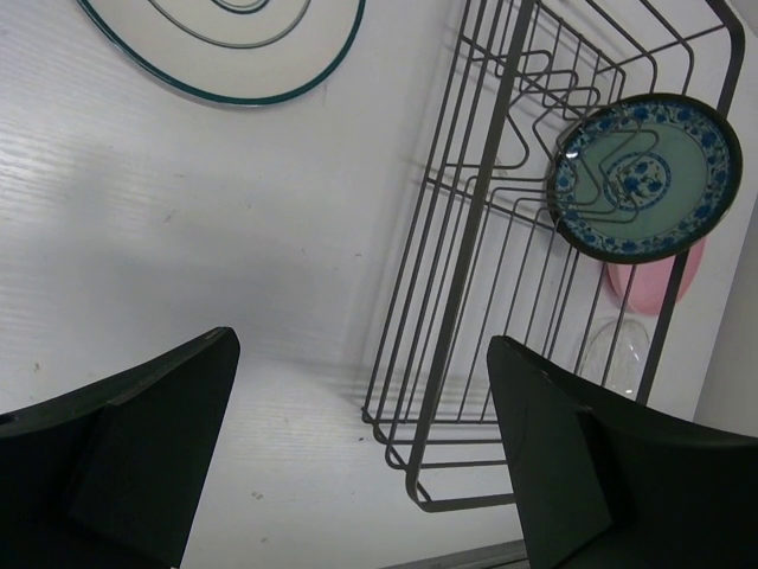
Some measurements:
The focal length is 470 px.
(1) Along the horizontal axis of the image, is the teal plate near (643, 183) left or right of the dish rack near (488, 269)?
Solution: Right.
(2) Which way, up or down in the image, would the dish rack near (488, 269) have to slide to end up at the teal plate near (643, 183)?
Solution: Up.
